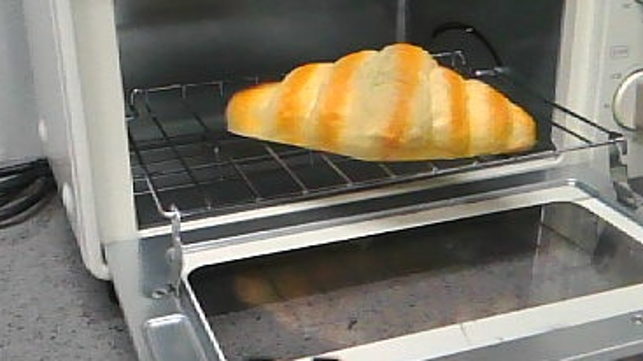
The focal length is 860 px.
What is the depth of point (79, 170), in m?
0.405
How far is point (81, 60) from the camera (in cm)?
38.7
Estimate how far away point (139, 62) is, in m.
0.605
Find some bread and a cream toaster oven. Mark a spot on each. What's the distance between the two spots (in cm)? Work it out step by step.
Bread: at (370, 106), depth ≈ 41.0 cm
Cream toaster oven: at (491, 293), depth ≈ 44.4 cm
Gap in the image plane ≈ 11.5 cm
Depth gap = 44.4 - 41.0 = 3.4 cm
Straight-line distance = sqrt(gap in the image plane^2 + depth gap^2) = sqrt(11.5^2 + 3.4^2) = 12.0 cm
